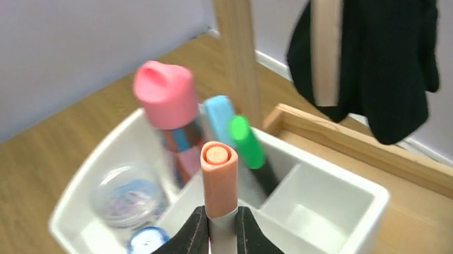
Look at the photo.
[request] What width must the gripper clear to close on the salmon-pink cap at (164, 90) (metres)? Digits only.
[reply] 0.039
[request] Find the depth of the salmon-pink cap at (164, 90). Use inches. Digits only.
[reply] 9.2
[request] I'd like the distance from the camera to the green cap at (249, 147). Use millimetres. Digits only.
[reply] 235
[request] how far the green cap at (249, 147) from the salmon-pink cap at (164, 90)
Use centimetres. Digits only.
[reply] 7.0
